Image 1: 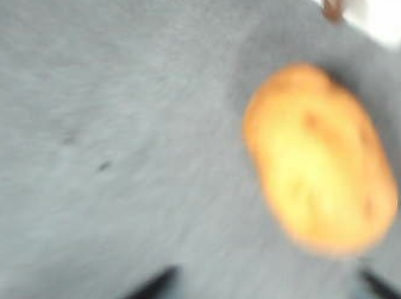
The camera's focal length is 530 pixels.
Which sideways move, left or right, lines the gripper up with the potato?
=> right
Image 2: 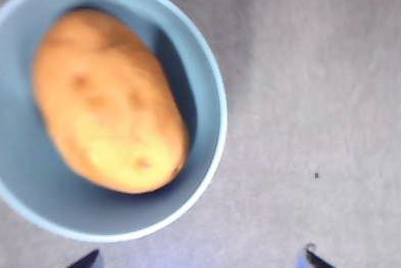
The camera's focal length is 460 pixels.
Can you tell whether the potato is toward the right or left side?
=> left
